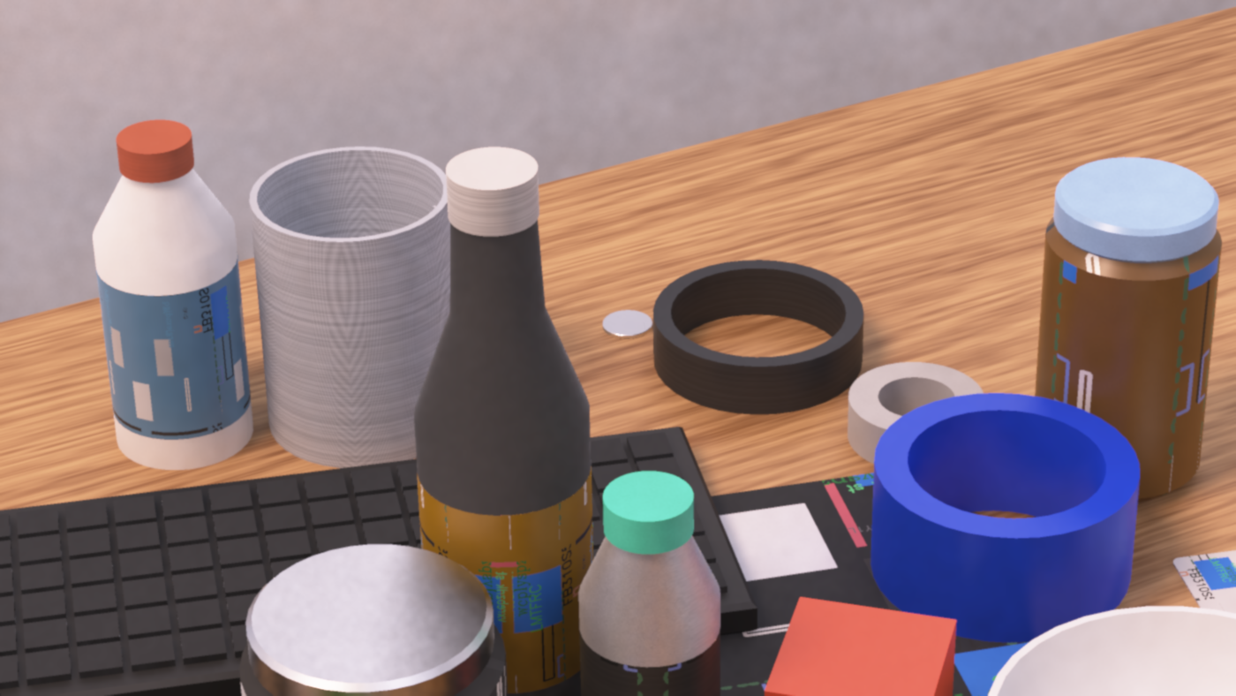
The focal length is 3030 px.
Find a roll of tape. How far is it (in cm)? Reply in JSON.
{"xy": [1012, 474], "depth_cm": 121.0}
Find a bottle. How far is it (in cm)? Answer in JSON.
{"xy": [649, 596], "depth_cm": 99.9}
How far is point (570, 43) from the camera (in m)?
1.582
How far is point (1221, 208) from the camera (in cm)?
143.6
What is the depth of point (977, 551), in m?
1.126
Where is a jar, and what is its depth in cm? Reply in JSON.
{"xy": [1133, 307], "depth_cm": 117.1}
